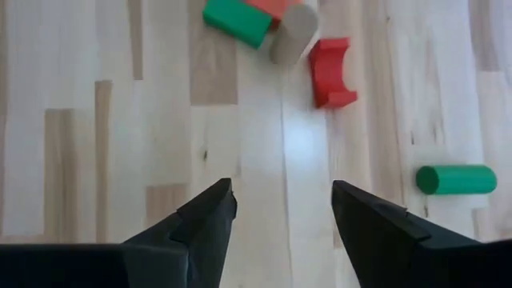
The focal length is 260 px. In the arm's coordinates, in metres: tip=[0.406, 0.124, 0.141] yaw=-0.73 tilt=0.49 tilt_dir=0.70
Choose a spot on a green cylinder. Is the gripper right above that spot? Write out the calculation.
Green cylinder: pixel (456, 179)
Going straight down, the gripper lands at: (259, 183)
Offset right in the picture: about 0.185 m
Offset up in the picture: about 0.005 m
Picture right, in the arm's axes = (cos(yaw), sin(yaw)) = (cos(-0.73), sin(-0.73)) = (0.745, -0.667)
Picture up, in the arm's axes = (-sin(yaw), cos(yaw)) = (0.667, 0.745)
Move = offset right * picture right + offset up * picture up = 0.185 * (0.745, -0.667) + 0.005 * (0.667, 0.745) = (0.141, -0.120) m
Target = tip + move = (0.406, 0.124) + (0.141, -0.120) = (0.547, 0.004) m
Length of the move = sqrt(0.141^2 + (-0.120)^2) = 0.185 m
Lined up (within 0.02 m)? 0.185 >= 0.02, so no
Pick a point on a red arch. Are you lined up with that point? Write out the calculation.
Red arch: pixel (332, 72)
Going straight down, the gripper lands at: (259, 183)
Offset right in the picture: about 0.070 m
Offset up in the picture: about 0.109 m
Picture right, in the arm's axes = (cos(yaw), sin(yaw)) = (cos(-0.73), sin(-0.73)) = (0.745, -0.667)
Picture up, in the arm's axes = (-sin(yaw), cos(yaw)) = (0.667, 0.745)
Move = offset right * picture right + offset up * picture up = 0.070 * (0.745, -0.667) + 0.109 * (0.667, 0.745) = (0.125, 0.035) m
Target = tip + move = (0.406, 0.124) + (0.125, 0.035) = (0.531, 0.159) m
Length of the move = sqrt(0.125^2 + 0.035^2) = 0.130 m
Lined up (within 0.02 m)? 0.130 >= 0.02, so no
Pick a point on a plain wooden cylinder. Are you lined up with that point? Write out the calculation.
Plain wooden cylinder: pixel (295, 32)
Going straight down, the gripper lands at: (259, 183)
Offset right in the picture: about 0.022 m
Offset up in the picture: about 0.119 m
Picture right, in the arm's axes = (cos(yaw), sin(yaw)) = (cos(-0.73), sin(-0.73)) = (0.745, -0.667)
Picture up, in the arm's axes = (-sin(yaw), cos(yaw)) = (0.667, 0.745)
Move = offset right * picture right + offset up * picture up = 0.022 * (0.745, -0.667) + 0.119 * (0.667, 0.745) = (0.096, 0.074) m
Target = tip + move = (0.406, 0.124) + (0.096, 0.074) = (0.502, 0.198) m
Length of the move = sqrt(0.096^2 + 0.074^2) = 0.121 m
Lined up (within 0.02 m)? 0.121 >= 0.02, so no
